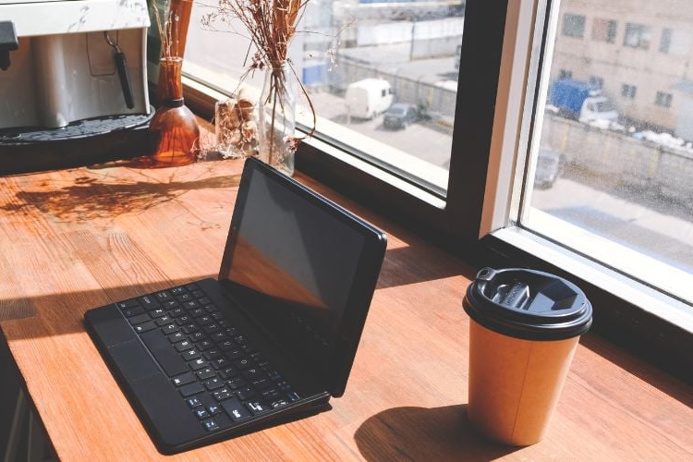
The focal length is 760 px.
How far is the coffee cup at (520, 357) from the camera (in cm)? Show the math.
Edges: (526, 268), (526, 447)
Actual span ≈ 16.3 cm
Span in pixels = 447 − 268 = 179 px
Distance from the camera = focal length × actual span ÷ span in pixels = 760 × 16.3 ÷ 179 = 69.2 cm
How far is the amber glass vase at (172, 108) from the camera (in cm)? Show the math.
Edges: (168, 56), (178, 165)
Actual span ≈ 21.9 cm
Span in pixels = √((178 − 168)² + (165 − 56)²) = 109 px
Distance from the camera = focal length × actual span ÷ span in pixels = 760 × 21.9 ÷ 109 = 152.7 cm
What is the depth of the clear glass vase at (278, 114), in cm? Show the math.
Edges: (286, 65), (286, 174)
Actual span ≈ 19.3 cm
Span in pixels = 174 − 65 = 109 px
Distance from the camera = focal length × actual span ÷ span in pixels = 760 × 19.3 ÷ 109 = 134.6 cm
